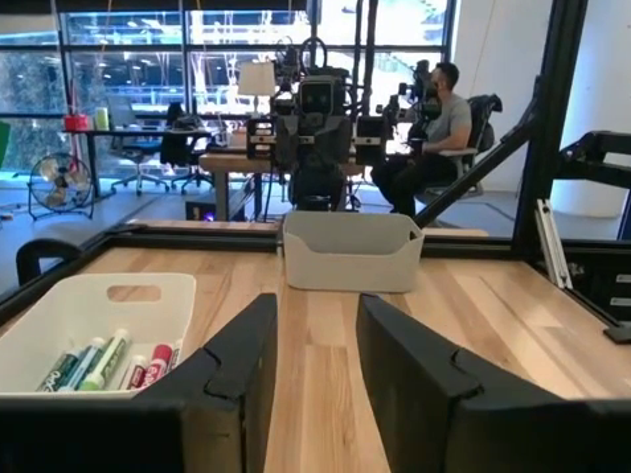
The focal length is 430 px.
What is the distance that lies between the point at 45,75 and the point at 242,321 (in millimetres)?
5456

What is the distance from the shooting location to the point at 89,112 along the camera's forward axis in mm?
4474

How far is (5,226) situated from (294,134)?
419.3 cm

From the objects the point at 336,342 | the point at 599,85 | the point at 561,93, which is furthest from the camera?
the point at 599,85

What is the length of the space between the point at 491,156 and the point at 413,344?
0.70 meters

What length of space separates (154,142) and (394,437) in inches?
192.99

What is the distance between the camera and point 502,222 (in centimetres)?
376.0

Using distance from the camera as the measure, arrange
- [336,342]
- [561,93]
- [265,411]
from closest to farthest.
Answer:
1. [265,411]
2. [336,342]
3. [561,93]

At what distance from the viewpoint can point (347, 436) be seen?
0.35 metres

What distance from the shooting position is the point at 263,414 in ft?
0.26

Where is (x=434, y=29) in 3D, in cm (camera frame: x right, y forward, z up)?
(116.0, 431.3, 203.3)

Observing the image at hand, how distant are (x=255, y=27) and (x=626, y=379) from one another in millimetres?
4626

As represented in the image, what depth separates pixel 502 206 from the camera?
420.5 cm

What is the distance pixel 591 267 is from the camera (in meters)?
0.76

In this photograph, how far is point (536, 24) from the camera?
3917 millimetres

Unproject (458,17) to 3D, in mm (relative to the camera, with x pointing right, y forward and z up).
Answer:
(1291, 4007, 1991)

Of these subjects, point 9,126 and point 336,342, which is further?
point 9,126

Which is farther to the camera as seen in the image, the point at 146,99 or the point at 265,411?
the point at 146,99

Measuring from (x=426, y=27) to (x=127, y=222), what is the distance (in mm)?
4275

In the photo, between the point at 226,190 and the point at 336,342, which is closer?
the point at 336,342

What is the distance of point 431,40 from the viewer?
434.3 cm

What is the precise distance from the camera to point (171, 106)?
14.470 ft

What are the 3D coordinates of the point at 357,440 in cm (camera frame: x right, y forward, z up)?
(3.3, 34.2, -16.3)
